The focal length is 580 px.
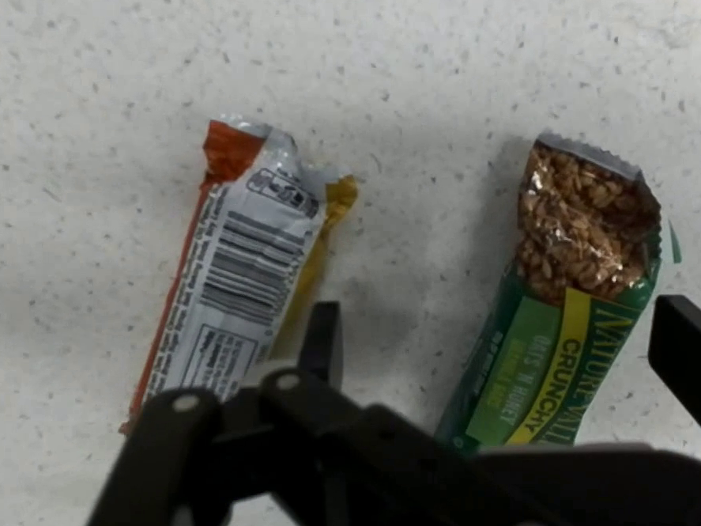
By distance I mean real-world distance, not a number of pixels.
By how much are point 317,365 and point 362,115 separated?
89mm

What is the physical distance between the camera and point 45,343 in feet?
0.734

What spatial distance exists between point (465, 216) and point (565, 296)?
41mm

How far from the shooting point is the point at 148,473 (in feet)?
0.296

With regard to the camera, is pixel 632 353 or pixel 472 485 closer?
pixel 472 485

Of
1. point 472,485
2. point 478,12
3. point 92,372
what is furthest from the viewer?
point 92,372

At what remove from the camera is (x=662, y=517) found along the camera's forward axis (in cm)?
7.7

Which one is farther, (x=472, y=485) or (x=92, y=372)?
(x=92, y=372)

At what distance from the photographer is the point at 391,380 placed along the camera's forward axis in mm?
211

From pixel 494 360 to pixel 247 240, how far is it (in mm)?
84

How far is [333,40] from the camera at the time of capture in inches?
6.83

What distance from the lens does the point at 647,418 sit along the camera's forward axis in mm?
203

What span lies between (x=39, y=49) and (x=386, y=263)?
128 mm

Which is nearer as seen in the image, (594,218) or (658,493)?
(658,493)

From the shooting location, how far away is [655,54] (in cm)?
16.2

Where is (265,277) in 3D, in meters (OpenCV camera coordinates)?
(-0.025, 0.004, 0.175)

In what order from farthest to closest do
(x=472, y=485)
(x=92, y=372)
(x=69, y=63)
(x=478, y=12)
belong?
(x=92, y=372) > (x=69, y=63) > (x=478, y=12) > (x=472, y=485)

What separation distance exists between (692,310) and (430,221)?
0.081 meters

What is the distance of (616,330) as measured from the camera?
168 mm

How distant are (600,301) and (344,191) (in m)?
0.082

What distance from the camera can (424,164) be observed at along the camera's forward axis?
7.18 inches

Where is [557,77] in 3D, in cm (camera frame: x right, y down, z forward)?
(6.2, -5.6, 16.8)

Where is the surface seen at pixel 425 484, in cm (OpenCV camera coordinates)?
(1.0, 3.0, 7.9)
